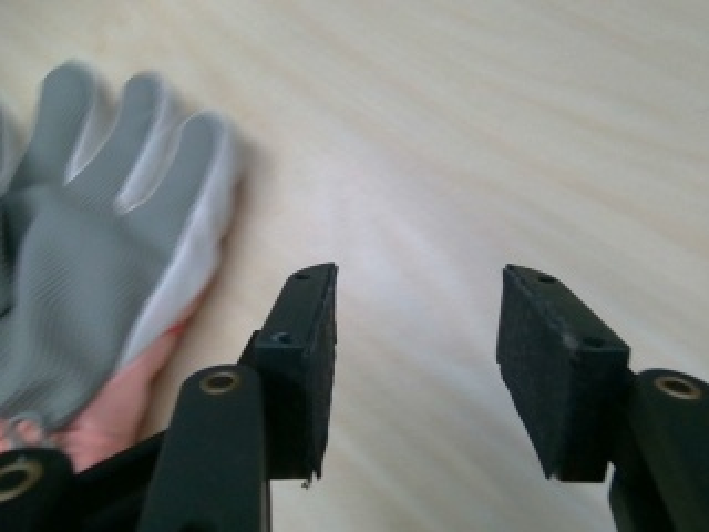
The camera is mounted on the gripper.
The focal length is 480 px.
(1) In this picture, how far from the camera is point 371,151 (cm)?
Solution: 20.4 centimetres.
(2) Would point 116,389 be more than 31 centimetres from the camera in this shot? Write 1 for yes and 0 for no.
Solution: 0
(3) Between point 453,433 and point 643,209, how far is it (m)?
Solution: 0.112 metres.
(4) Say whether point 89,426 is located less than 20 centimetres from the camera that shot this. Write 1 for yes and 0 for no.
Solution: 1
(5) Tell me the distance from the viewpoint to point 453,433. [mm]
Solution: 151 millimetres.
